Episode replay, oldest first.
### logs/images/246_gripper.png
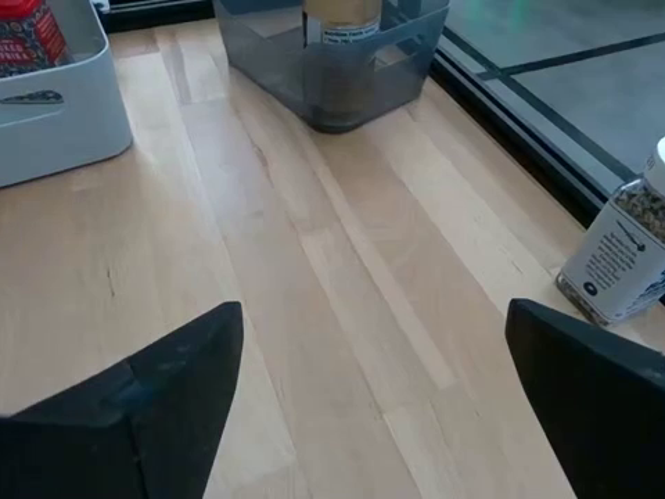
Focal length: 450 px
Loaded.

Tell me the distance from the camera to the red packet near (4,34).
about 36.4 centimeters

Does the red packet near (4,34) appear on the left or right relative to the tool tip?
left

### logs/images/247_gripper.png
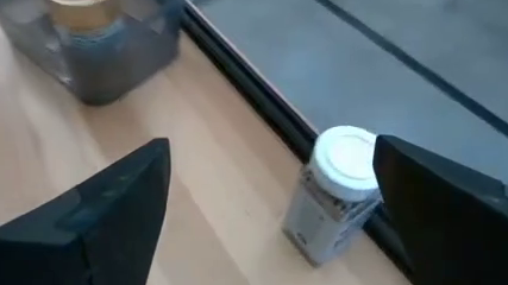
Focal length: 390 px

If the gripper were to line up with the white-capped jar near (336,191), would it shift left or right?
right

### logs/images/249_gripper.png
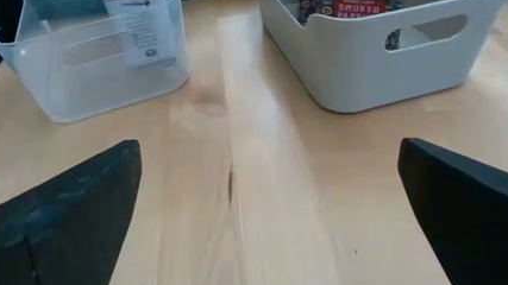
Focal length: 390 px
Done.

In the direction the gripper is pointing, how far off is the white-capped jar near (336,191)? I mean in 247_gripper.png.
about 9.1 centimeters

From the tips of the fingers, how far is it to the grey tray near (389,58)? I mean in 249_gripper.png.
about 17.7 centimeters

